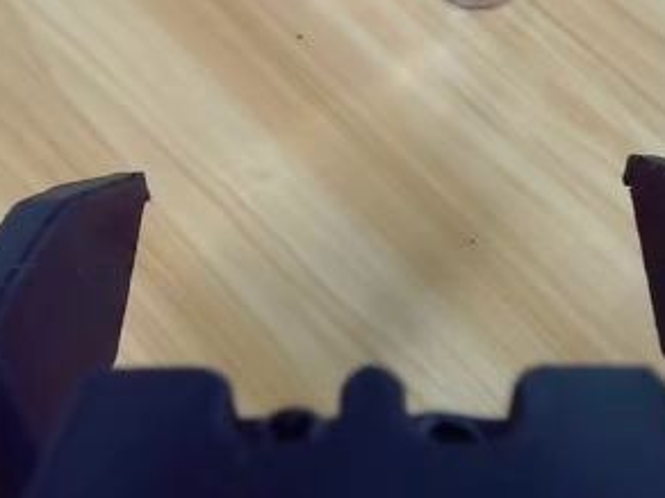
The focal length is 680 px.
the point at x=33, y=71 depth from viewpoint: 392 millimeters
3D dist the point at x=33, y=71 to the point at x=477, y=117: 258 millimeters
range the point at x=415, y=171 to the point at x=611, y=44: 153 millimeters
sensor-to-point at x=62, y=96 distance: 389 millimeters
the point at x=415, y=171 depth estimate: 381 millimeters
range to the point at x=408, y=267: 366 millimeters
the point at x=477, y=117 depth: 390 millimeters
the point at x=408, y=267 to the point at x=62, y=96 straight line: 218 millimeters
